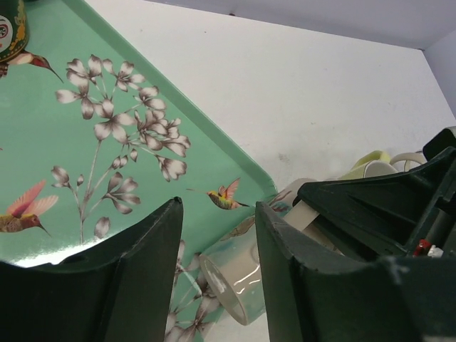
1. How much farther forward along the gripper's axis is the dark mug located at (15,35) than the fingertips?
About 18.9 cm along the axis.
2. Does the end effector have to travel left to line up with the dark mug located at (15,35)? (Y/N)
Y
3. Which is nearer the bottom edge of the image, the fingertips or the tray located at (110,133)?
The fingertips are nearer the bottom of the image than the tray located at (110,133).
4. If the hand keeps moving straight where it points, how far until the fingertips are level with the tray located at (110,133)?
Around 14.5 cm to go.
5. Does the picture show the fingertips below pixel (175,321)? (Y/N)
N.
